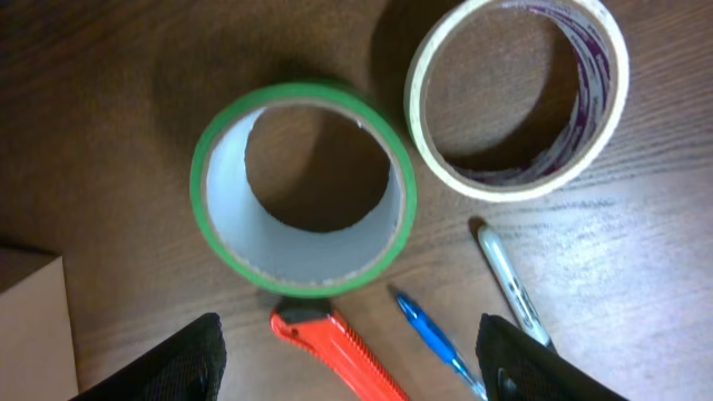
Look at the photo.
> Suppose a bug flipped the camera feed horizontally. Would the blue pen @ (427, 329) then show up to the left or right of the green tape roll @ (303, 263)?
left
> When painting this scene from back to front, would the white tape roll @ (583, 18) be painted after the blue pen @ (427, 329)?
yes
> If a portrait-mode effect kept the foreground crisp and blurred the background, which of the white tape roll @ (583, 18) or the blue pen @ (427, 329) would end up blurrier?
the blue pen
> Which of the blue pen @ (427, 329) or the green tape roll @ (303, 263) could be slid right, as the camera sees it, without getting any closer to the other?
the blue pen
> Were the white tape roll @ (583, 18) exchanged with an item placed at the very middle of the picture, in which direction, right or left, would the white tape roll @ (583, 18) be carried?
left
